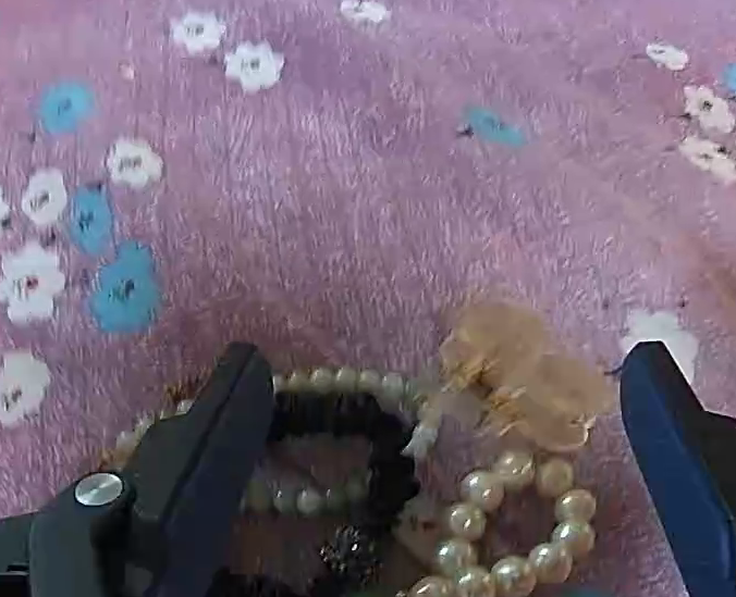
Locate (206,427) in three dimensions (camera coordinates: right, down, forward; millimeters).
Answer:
(-24, 20, 96)

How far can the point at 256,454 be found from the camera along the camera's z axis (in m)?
0.11

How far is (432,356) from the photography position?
173 mm

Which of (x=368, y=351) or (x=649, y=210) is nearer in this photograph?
(x=368, y=351)

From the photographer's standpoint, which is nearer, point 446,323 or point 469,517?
point 469,517

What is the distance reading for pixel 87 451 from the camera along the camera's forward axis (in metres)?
0.15

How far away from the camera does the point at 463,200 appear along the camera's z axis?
0.667ft

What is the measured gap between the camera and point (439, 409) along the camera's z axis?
164mm

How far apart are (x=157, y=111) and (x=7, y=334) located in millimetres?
95

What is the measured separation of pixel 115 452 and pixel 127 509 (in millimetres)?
77

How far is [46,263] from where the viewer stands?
0.18 m

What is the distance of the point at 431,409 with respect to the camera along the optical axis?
0.16 meters

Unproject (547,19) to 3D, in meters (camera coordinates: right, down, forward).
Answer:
(0.078, -0.121, 0.267)

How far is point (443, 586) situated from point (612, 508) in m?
0.05

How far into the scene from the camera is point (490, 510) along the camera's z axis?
0.14 metres

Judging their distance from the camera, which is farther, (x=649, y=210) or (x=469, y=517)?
(x=649, y=210)

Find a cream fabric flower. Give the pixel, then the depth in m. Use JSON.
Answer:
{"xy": [520, 380], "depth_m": 0.167}

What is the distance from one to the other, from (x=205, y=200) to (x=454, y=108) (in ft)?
0.30

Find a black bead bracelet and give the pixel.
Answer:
(346, 423)
